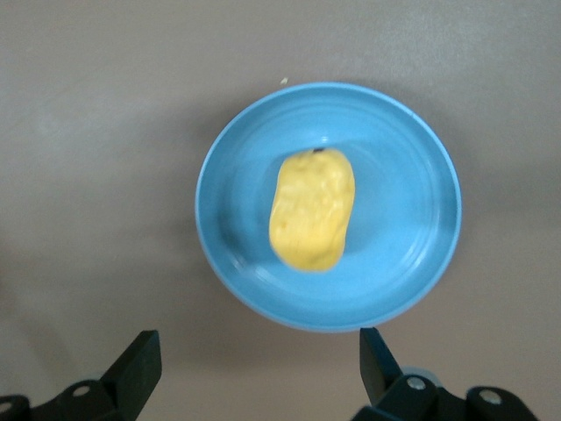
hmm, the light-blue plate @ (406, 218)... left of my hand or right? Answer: right
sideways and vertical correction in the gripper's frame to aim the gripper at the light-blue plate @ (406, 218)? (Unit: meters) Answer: 0.106 to the right, 0.043 up
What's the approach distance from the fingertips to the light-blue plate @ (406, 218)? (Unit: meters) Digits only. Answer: 0.100
